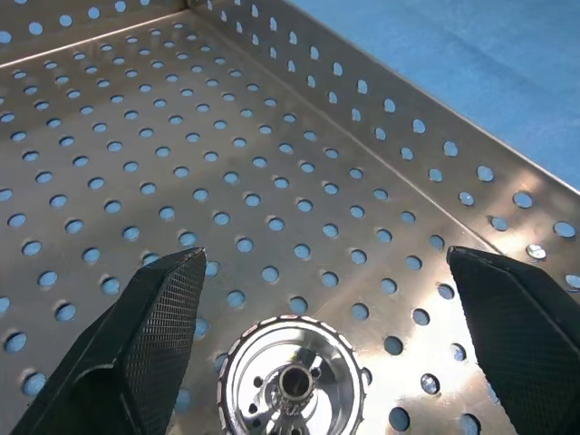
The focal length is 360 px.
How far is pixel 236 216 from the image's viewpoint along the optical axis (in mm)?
187

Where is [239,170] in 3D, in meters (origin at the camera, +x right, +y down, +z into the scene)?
(-0.026, -0.027, 0.203)

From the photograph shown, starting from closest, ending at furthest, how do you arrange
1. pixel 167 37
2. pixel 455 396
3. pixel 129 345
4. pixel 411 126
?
1. pixel 129 345
2. pixel 455 396
3. pixel 411 126
4. pixel 167 37

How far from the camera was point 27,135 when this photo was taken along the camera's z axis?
202 mm

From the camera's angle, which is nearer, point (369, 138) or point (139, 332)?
point (139, 332)

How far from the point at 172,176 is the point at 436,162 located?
0.472 ft

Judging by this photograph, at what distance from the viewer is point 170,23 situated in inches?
10.58

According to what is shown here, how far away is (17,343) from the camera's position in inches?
5.72

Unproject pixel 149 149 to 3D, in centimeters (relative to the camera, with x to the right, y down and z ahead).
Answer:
(-7.8, -3.9, 20.5)

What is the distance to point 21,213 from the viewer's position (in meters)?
0.177

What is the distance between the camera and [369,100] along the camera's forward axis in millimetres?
203

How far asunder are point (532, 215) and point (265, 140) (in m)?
0.146

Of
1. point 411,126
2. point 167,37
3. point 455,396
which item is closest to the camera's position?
point 455,396

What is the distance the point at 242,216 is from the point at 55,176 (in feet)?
0.338

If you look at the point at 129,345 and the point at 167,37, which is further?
the point at 167,37

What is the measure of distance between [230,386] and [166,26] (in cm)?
25.6

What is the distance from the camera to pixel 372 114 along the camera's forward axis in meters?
0.206

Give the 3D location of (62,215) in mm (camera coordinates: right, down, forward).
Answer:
(-112, -1, 178)

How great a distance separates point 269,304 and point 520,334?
0.110 metres

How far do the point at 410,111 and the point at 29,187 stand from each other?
20.4 centimetres

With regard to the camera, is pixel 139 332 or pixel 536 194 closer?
pixel 139 332

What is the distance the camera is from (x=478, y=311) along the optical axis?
3.37 inches

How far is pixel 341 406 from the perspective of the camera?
12.3cm
